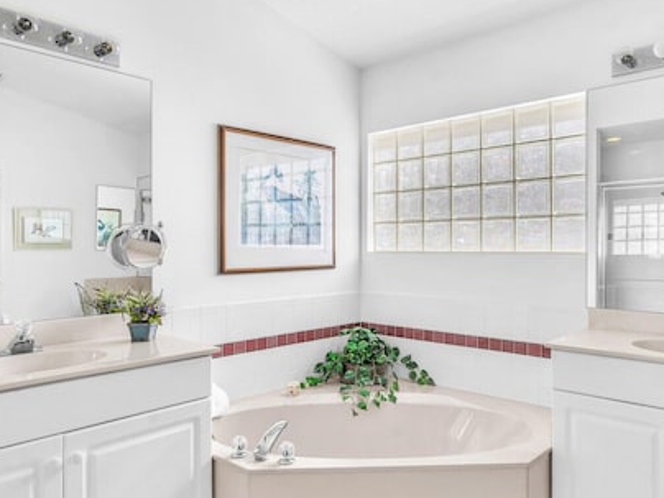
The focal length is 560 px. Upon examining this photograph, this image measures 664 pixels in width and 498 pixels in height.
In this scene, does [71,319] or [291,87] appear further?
[291,87]

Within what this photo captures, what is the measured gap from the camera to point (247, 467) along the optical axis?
2.03m

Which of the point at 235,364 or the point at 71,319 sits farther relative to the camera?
the point at 235,364

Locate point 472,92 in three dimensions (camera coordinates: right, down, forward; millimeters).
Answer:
(768, -848, 3011)

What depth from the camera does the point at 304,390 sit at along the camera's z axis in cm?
304

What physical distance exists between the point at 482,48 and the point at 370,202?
1.11 meters

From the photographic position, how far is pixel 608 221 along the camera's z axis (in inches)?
98.7

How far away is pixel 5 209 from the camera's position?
7.00ft

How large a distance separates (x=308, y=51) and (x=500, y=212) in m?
1.43

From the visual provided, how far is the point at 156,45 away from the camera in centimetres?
258

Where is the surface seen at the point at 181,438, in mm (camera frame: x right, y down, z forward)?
(-548, 693, 2055)

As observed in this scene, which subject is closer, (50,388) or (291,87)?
(50,388)

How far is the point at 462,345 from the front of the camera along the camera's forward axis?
3.00 meters

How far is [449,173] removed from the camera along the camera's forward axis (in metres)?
3.16

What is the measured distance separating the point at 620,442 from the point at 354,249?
193 cm

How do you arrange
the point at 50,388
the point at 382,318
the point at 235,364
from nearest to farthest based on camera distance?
the point at 50,388, the point at 235,364, the point at 382,318

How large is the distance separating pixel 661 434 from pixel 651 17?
1753mm

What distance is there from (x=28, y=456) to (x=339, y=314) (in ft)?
6.46

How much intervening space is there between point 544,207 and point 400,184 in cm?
93

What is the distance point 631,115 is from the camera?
2.45 meters

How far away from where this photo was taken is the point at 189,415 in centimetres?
209

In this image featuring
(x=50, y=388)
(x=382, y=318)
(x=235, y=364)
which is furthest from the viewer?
(x=382, y=318)

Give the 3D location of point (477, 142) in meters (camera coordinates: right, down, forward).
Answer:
(0.80, -0.59, 3.04)
